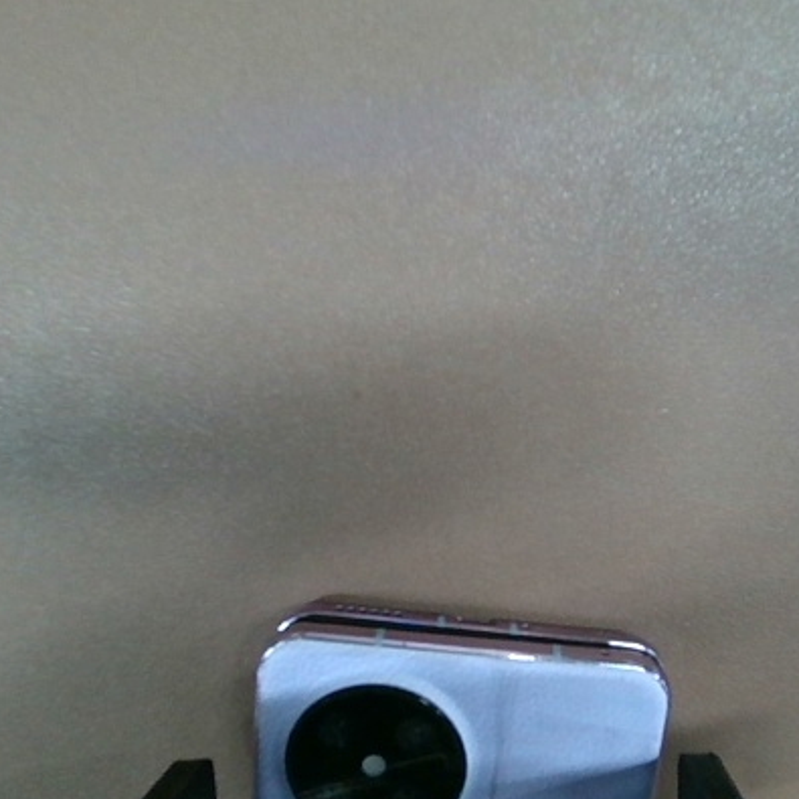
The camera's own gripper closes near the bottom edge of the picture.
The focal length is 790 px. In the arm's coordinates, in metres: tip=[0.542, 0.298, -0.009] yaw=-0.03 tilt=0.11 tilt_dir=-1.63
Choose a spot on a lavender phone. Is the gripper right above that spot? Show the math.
Lavender phone: pixel (464, 795)
Spot straight below the gripper: (448, 769)
Gap right in the picture ≈ 0.005 m
Gap up in the picture ≈ 0.008 m (measured parallel to the ground, though from here the point appears below the landing spot)
Picture right, in the arm's axes = (cos(yaw), sin(yaw)) = (cos(-0.03), sin(-0.03)) = (1.000, -0.030)
Picture up, in the arm's axes = (-sin(yaw), cos(yaw)) = (0.030, 1.000)
Move = gap right × picture right + gap up × picture up = 0.005 × (1.000, -0.030) + 0.008 × (0.030, 1.000) = (0.005, 0.008) m
Goal = tip + move = (0.542, 0.298) + (0.005, 0.008) = (0.547, 0.306) m
Length of the move = √(0.005² + 0.008²) = 0.009 m
Lined up (within 0.02 m)? 0.009 < 0.02, so yes
